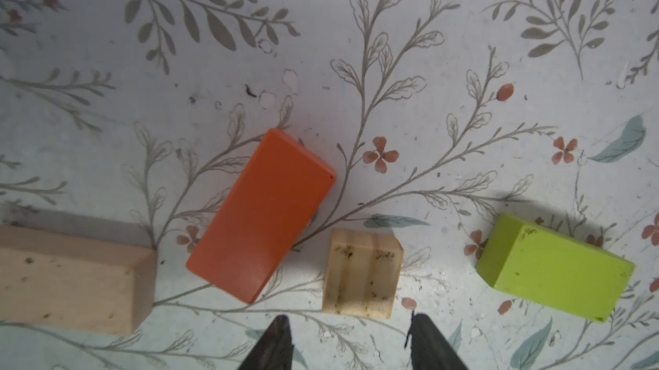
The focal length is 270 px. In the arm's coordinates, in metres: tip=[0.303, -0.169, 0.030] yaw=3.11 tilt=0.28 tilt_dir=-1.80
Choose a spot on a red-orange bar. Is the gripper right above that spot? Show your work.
Red-orange bar: at (261, 216)
Going straight down, the gripper lands at: (351, 303)
Offset right in the picture ≈ -0.033 m
Offset up in the picture ≈ 0.036 m
Picture right, in the arm's axes = (cos(yaw), sin(yaw)) = (cos(3.11), sin(3.11)) = (-1.000, 0.032)
Picture up, in the arm's axes = (-sin(yaw), cos(yaw)) = (-0.032, -1.000)
Move = offset right · picture right + offset up · picture up = -0.033 · (-1.000, 0.032) + 0.036 · (-0.032, -1.000) = (0.032, -0.037) m
Target = tip + move = (0.303, -0.169) + (0.032, -0.037) = (0.335, -0.206) m
Distance to move = √(0.032² + (-0.037)²) = 0.049 m
Lined up (within 0.02 m)? 0.049 ≥ 0.02, so no
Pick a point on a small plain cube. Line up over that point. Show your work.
Small plain cube: at (361, 273)
Going straight down, the gripper lands at: (351, 303)
Offset right in the picture ≈ 0.004 m
Offset up in the picture ≈ 0.012 m
Picture right, in the arm's axes = (cos(yaw), sin(yaw)) = (cos(3.11), sin(3.11)) = (-1.000, 0.032)
Picture up, in the arm's axes = (-sin(yaw), cos(yaw)) = (-0.032, -1.000)
Move = offset right · picture right + offset up · picture up = 0.004 · (-1.000, 0.032) + 0.012 · (-0.032, -1.000) = (-0.004, -0.012) m
Target = tip + move = (0.303, -0.169) + (-0.004, -0.012) = (0.299, -0.181) m
Distance to move = √((-0.004)² + (-0.012)²) = 0.013 m
Lined up before moving (within 0.02 m)? 0.013 < 0.02, so yes
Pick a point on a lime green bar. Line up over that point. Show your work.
Lime green bar: at (553, 269)
Going straight down, the gripper lands at: (351, 303)
Offset right in the picture ≈ 0.087 m
Offset up in the picture ≈ 0.011 m
Picture right, in the arm's axes = (cos(yaw), sin(yaw)) = (cos(3.11), sin(3.11)) = (-1.000, 0.032)
Picture up, in the arm's axes = (-sin(yaw), cos(yaw)) = (-0.032, -1.000)
Move = offset right · picture right + offset up · picture up = 0.087 · (-1.000, 0.032) + 0.011 · (-0.032, -1.000) = (-0.087, -0.008) m
Target = tip + move = (0.303, -0.169) + (-0.087, -0.008) = (0.216, -0.177) m
Distance to move = √((-0.087)² + (-0.008)²) = 0.087 m
Lined up before moving (within 0.02 m)? 0.087 ≥ 0.02, so no
